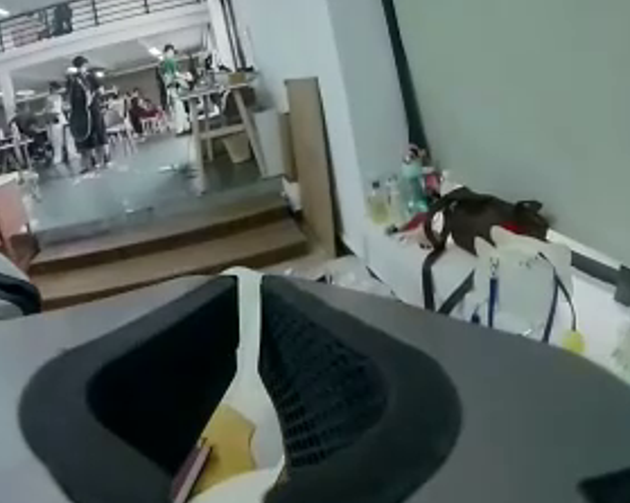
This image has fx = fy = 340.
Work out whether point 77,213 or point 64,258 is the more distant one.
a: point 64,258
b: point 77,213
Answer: b
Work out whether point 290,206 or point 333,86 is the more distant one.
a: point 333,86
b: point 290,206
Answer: b
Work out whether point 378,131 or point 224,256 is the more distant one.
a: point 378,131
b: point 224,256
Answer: b
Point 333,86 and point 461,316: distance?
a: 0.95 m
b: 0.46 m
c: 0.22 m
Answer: a
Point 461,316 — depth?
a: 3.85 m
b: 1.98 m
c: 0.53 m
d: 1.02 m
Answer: d
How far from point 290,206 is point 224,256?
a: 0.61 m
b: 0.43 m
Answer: a
